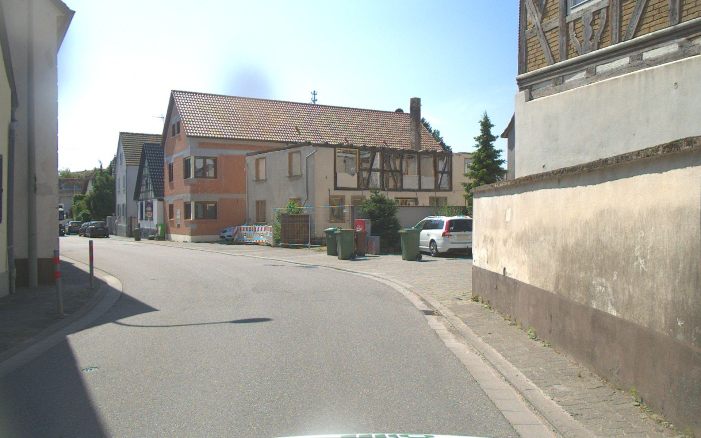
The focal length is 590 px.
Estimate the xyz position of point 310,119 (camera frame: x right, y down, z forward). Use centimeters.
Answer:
(-368, -740, 4746)

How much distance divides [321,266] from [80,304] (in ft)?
32.9

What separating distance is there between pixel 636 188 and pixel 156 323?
21.6 feet

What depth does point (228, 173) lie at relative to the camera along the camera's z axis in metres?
41.8

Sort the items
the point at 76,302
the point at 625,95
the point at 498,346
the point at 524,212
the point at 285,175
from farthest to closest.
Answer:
1. the point at 285,175
2. the point at 76,302
3. the point at 625,95
4. the point at 524,212
5. the point at 498,346

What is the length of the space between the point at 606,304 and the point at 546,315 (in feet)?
5.39

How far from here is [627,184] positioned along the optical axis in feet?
16.9

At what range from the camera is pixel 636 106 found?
867 cm

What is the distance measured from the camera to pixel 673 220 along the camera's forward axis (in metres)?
4.37

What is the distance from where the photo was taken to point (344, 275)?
16.0 meters

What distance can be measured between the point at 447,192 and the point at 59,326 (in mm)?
31039

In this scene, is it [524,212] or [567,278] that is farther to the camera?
[524,212]

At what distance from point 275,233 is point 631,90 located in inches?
1010

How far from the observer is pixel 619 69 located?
29.7 ft

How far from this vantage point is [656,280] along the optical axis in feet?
15.1

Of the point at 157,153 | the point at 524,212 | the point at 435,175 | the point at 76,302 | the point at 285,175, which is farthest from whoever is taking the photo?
the point at 157,153

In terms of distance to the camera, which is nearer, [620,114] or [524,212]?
[524,212]

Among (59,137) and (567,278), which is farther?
(59,137)

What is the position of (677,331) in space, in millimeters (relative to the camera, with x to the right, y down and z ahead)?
(2318, 797, 4252)

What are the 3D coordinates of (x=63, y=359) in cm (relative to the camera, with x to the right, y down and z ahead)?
(-317, 149, 639)

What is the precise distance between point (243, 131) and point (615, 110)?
3625cm

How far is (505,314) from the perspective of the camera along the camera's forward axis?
8924 mm

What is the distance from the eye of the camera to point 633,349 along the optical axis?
492cm
